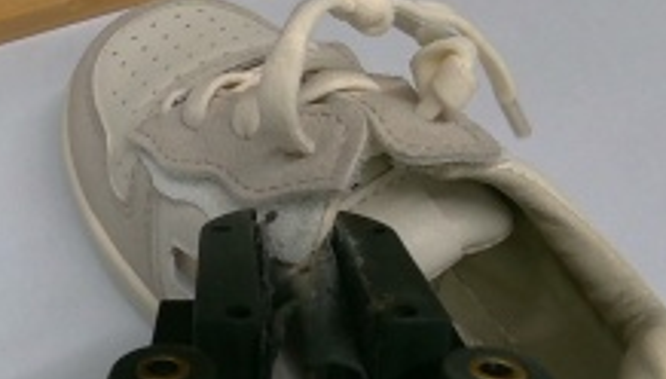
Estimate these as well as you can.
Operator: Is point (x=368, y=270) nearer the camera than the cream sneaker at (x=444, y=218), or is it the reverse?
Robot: Looks like point (x=368, y=270).
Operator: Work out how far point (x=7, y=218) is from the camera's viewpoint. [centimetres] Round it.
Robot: 17 cm, roughly.
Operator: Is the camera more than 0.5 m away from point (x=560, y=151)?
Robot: no
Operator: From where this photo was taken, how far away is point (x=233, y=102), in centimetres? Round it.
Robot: 14 cm from the camera.
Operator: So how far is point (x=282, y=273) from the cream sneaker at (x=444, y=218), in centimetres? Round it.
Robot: Close to 4 cm.
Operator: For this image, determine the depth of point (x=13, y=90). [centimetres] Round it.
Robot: 19 cm or so.
